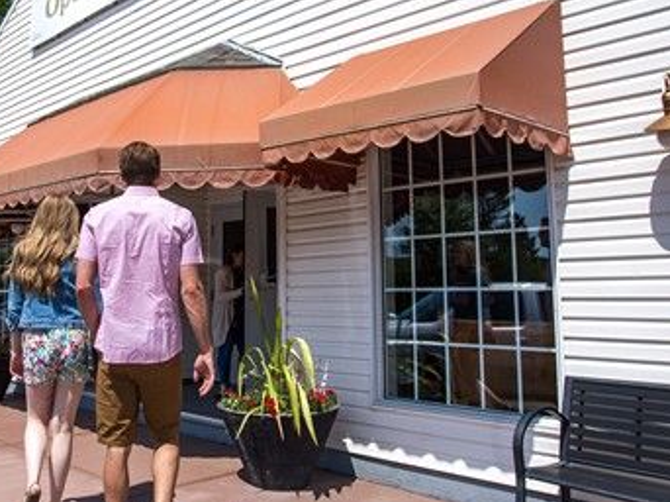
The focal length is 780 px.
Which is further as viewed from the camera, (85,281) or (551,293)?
(551,293)

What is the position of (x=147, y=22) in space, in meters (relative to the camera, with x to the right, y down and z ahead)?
(-2.15, -2.63, 8.60)

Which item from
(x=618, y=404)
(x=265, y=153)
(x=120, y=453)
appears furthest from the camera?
(x=265, y=153)

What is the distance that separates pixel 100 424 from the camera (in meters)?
3.70

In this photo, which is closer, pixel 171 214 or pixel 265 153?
pixel 171 214

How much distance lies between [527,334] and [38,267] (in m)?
3.15

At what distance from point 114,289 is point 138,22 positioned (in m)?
5.97

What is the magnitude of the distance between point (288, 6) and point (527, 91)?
2965 millimetres

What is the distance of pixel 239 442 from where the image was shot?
5409 millimetres

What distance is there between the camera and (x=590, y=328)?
4875 millimetres

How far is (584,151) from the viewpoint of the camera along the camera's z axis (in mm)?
4887

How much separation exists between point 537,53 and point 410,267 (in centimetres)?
191

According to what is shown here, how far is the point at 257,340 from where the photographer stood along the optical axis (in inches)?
362

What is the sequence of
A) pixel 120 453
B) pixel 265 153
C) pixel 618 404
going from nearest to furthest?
1. pixel 120 453
2. pixel 618 404
3. pixel 265 153

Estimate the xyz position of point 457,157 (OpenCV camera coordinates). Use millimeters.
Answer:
(885, -688, 5746)

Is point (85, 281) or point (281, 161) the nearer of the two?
point (85, 281)

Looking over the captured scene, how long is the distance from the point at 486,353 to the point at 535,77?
193 centimetres

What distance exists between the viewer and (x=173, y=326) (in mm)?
3720

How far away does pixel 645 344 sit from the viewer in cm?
466

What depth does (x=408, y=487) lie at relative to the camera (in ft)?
18.6

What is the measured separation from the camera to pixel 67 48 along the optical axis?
32.8 ft

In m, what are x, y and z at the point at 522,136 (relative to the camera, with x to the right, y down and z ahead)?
(1.07, -0.67, 4.55)

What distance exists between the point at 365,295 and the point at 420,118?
2.02 meters
